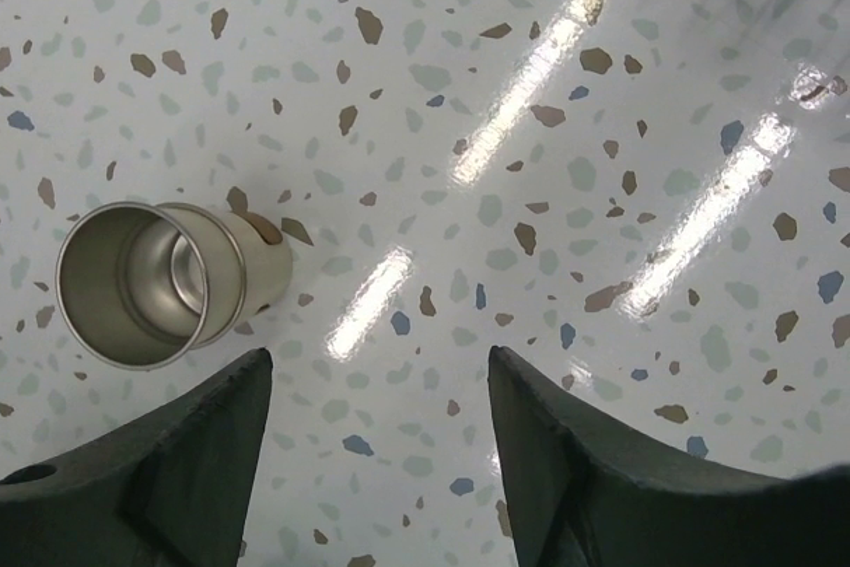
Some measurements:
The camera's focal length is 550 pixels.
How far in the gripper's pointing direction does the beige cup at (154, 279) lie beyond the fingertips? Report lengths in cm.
The beige cup at (154, 279): 11.0 centimetres.
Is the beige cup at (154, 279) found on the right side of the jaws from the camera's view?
no
